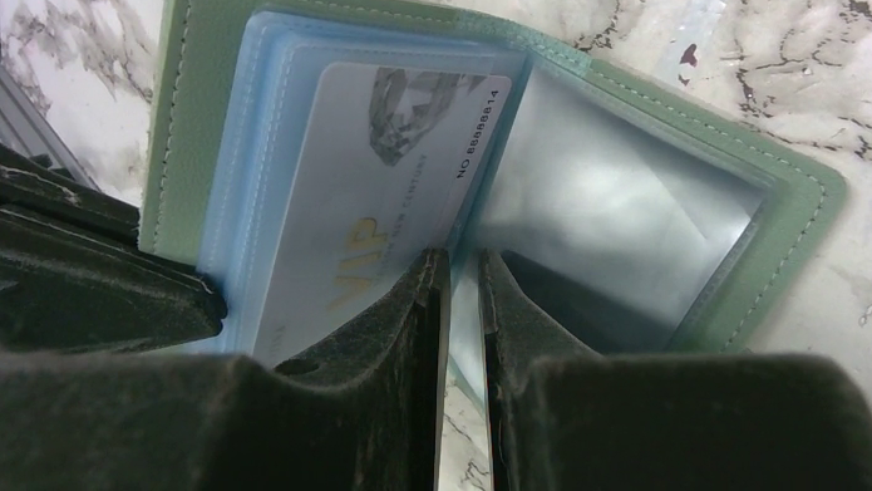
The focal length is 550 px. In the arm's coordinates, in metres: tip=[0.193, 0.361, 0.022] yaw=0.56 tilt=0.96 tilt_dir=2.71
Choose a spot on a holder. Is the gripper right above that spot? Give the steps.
Holder: at (192, 77)
Going straight down, the gripper lands at: (475, 258)
Error right in the picture ≈ 0.001 m
Error up in the picture ≈ 0.045 m
Picture right, in the arm's axes = (cos(yaw), sin(yaw)) = (cos(0.56), sin(0.56)) = (0.847, 0.531)
Picture up, in the arm's axes = (-sin(yaw), cos(yaw)) = (-0.531, 0.847)
Move = error right × picture right + error up × picture up = 0.001 × (0.847, 0.531) + 0.045 × (-0.531, 0.847) = (-0.023, 0.039) m
Goal = tip + move = (0.193, 0.361) + (-0.023, 0.039) = (0.170, 0.400) m
Length of the move = √((-0.023)² + 0.039²) = 0.045 m
Lined up (within 0.02 m)? 0.045 ≥ 0.02, so no
